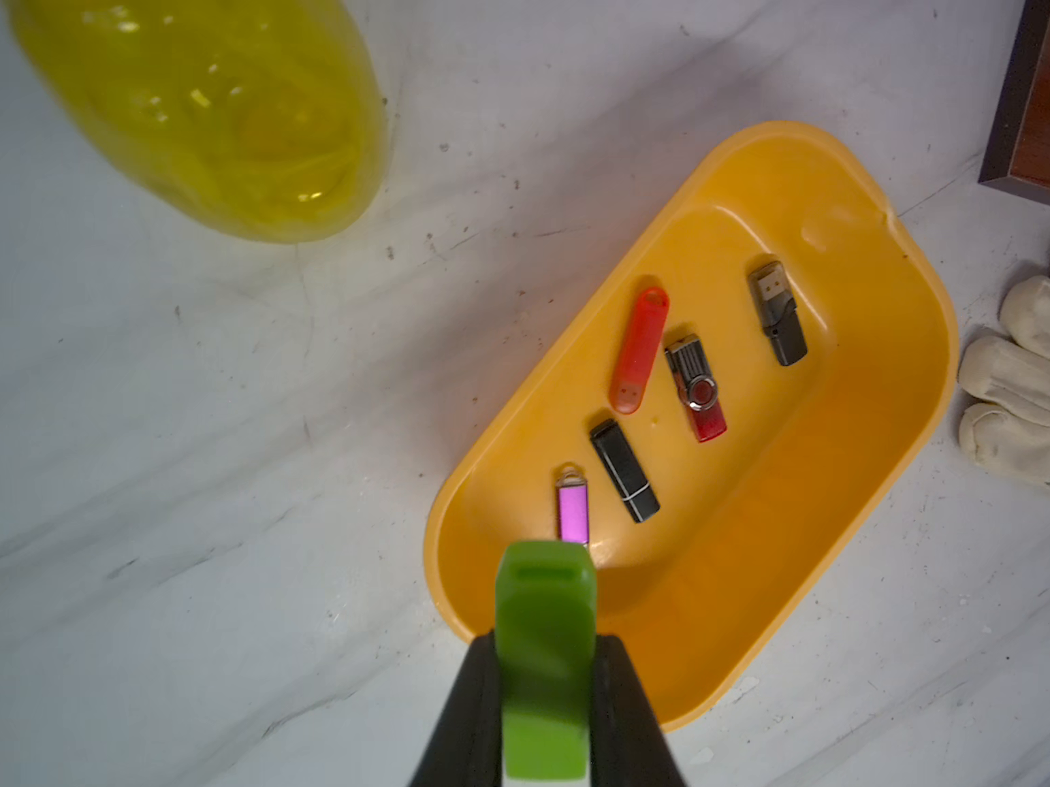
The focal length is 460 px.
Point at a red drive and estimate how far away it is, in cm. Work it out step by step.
Position in the image: (698, 389)
Edges: (679, 341), (715, 437)
Size in pixels = sqrt((715 - 679)**2 + (437 - 341)**2) = 103 px
Actual size ~ 5.5 cm
Distance = focal length * actual size / size in pixels = 460 * 5.5 / 103 = 24.6 cm
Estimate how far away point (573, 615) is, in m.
0.08
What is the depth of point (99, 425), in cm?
20.6
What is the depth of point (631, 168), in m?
0.23
